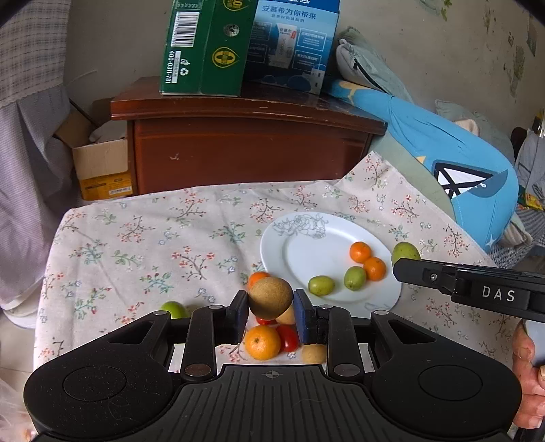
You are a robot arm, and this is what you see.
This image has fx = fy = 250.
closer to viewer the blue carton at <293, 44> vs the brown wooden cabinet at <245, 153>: the brown wooden cabinet
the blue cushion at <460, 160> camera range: 32.1 cm
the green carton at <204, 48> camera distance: 26.3 cm
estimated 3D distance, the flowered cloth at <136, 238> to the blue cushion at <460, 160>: 51.2 cm
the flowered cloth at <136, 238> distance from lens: 31.7 cm
